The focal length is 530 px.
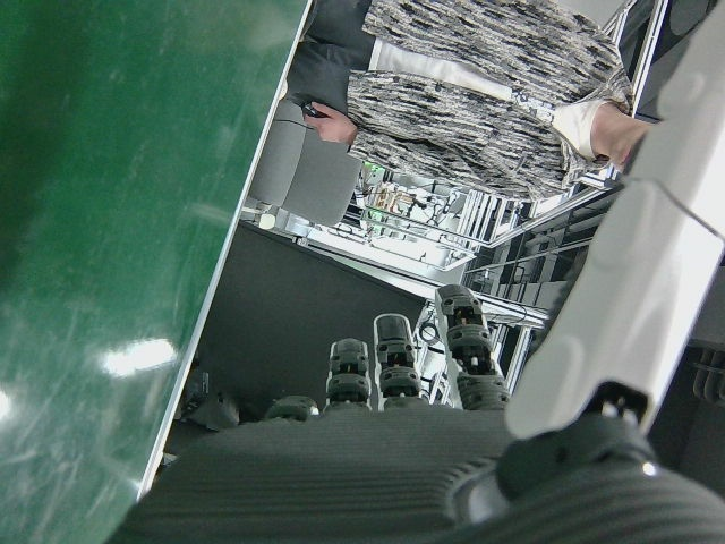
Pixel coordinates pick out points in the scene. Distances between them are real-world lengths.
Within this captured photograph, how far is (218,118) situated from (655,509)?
0.213 m

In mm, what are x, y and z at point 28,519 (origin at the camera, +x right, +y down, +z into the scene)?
(-113, 82, 176)

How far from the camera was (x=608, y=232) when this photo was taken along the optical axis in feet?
0.275

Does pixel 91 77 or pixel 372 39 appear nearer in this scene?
pixel 91 77

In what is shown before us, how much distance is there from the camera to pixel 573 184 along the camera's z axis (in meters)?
1.421

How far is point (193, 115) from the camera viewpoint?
20.2cm

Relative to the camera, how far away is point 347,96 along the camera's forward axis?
130.6 cm

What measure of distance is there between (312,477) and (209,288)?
0.212m

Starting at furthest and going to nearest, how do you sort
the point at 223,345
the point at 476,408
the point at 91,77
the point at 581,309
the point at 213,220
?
1. the point at 223,345
2. the point at 213,220
3. the point at 476,408
4. the point at 91,77
5. the point at 581,309

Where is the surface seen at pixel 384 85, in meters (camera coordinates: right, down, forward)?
(0.050, -0.461, 1.272)

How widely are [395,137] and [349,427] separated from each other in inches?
52.65

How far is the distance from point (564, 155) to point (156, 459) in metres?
1.306

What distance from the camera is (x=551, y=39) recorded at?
1.287 metres

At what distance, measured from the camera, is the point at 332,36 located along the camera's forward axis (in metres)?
1.301

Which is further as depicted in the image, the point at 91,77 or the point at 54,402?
the point at 54,402

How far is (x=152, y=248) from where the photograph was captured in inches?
8.05

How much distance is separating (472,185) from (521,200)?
141mm

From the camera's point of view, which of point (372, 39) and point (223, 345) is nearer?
point (223, 345)

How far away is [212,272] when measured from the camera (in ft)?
0.923

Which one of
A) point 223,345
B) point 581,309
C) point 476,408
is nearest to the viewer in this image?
point 581,309

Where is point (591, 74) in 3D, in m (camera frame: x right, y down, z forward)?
(0.568, -0.503, 1.307)

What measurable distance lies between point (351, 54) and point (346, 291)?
0.944 metres

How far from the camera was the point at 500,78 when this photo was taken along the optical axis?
1282 millimetres
